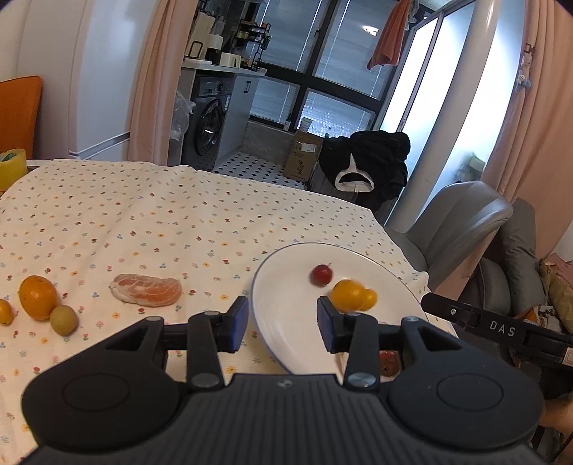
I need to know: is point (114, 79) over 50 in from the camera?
No.
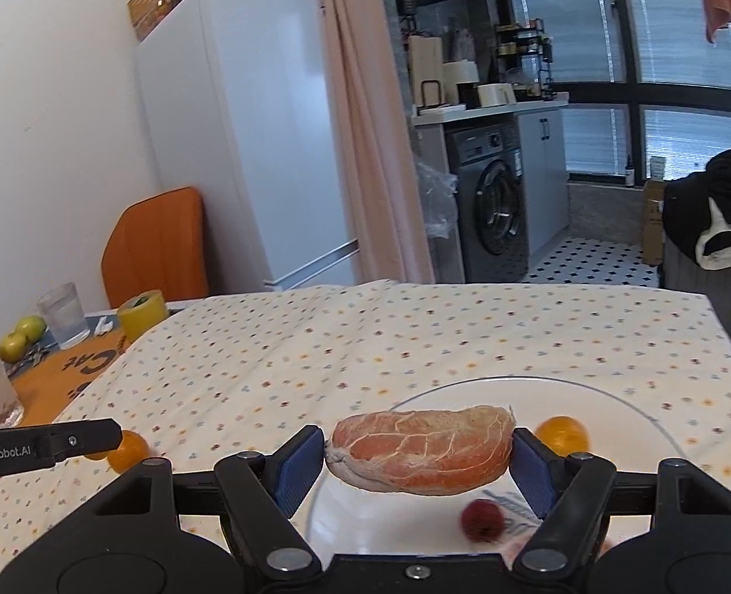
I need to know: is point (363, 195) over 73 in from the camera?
No.
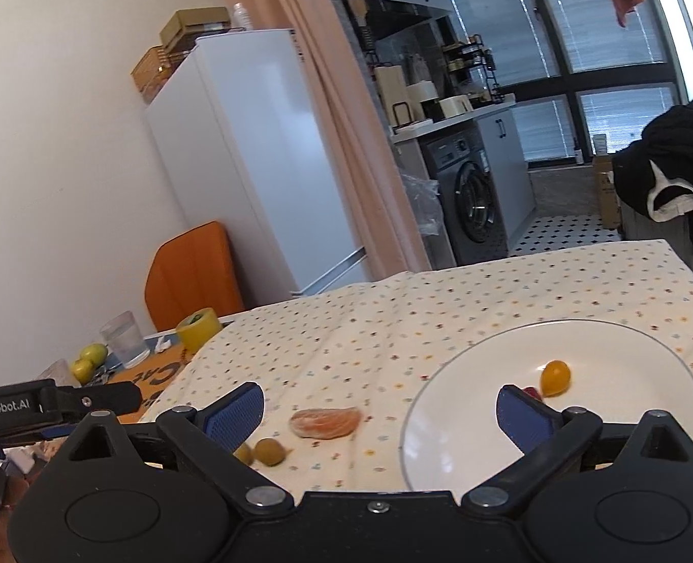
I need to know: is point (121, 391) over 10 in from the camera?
No.
